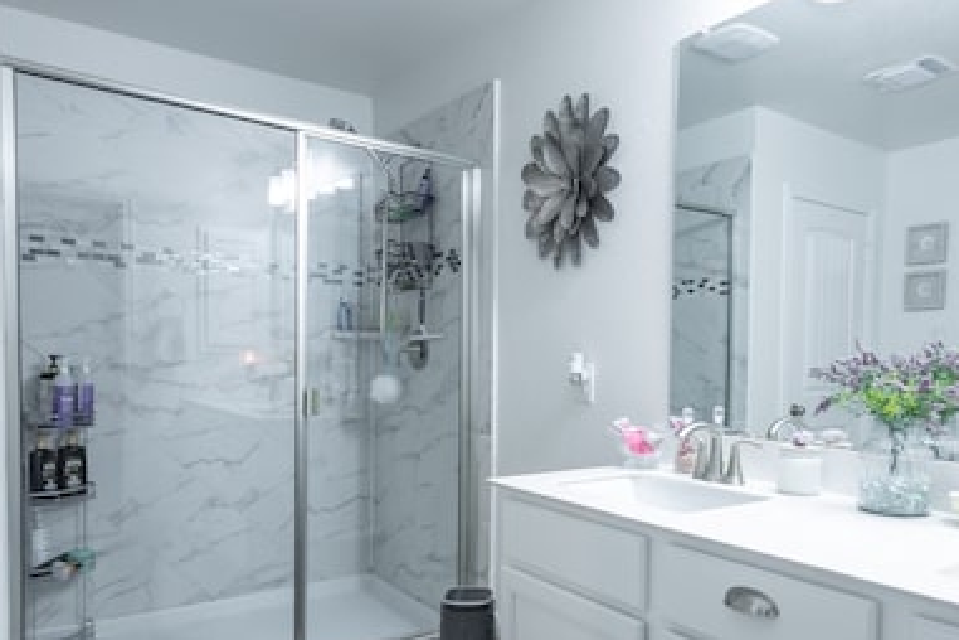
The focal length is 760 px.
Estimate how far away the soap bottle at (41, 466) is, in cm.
273.8
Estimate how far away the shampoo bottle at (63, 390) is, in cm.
277.3
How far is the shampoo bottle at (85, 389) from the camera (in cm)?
283.2
